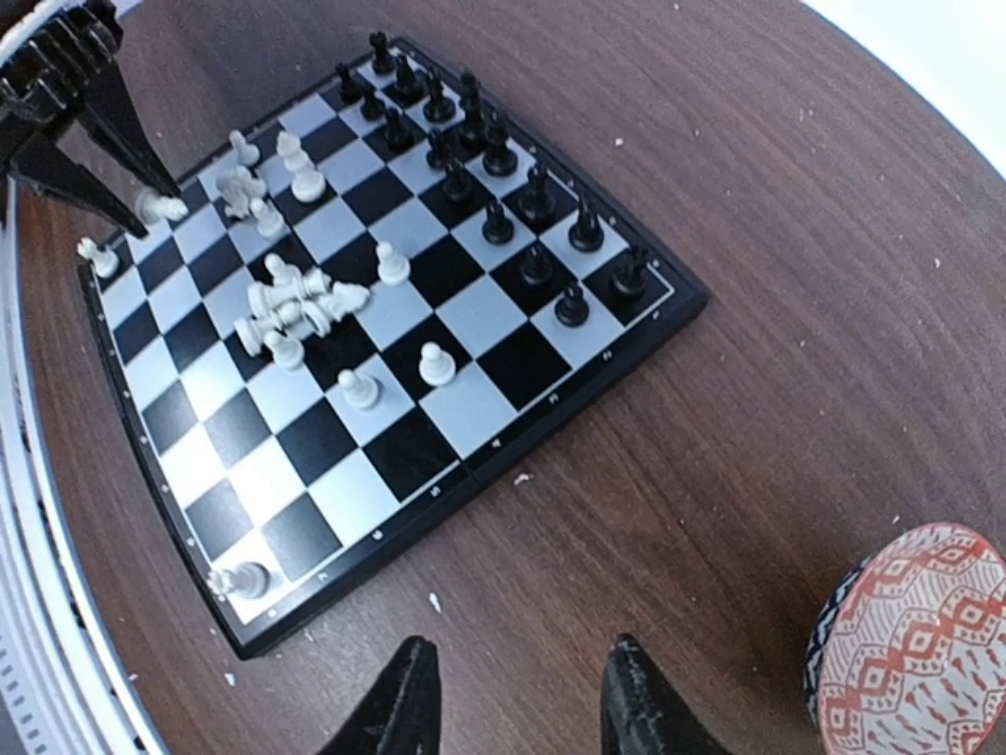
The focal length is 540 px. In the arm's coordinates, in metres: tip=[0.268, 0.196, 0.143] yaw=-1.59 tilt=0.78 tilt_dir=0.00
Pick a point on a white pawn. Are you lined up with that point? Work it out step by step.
White pawn: pixel (102, 258)
Going straight down, the gripper lands at: (526, 609)
Gap right in the picture ≈ -0.262 m
Gap up in the picture ≈ 0.184 m
Picture right, in the arm's axes = (cos(yaw), sin(yaw)) = (cos(-1.59), sin(-1.59)) = (-0.019, -1.000)
Picture up, in the arm's axes = (-sin(yaw), cos(yaw)) = (1.000, -0.019)
Move = gap right × picture right + gap up × picture up = -0.262 × (-0.019, -1.000) + 0.184 × (1.000, -0.019) = (0.189, 0.259) m
Target = tip + move = (0.268, 0.196) + (0.189, 0.259) = (0.457, 0.455) m
Distance to move = √(0.189² + 0.259²) = 0.321 m
Lined up (within 0.02 m)? 0.321 ≥ 0.02, so no
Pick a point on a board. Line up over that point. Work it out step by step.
Board: pixel (299, 483)
Going straight down, the gripper lands at: (526, 609)
Gap right in the picture ≈ -0.101 m
Gap up in the picture ≈ 0.054 m
Picture right, in the arm's axes = (cos(yaw), sin(yaw)) = (cos(-1.59), sin(-1.59)) = (-0.019, -1.000)
Picture up, in the arm's axes = (-sin(yaw), cos(yaw)) = (1.000, -0.019)
Move = gap right × picture right + gap up × picture up = -0.101 × (-0.019, -1.000) + 0.054 × (1.000, -0.019) = (0.056, 0.100) m
Target = tip + move = (0.268, 0.196) + (0.056, 0.100) = (0.324, 0.296) m
Distance to move = √(0.056² + 0.100²) = 0.115 m
Lined up before moving (within 0.02 m)? 0.115 ≥ 0.02, so no
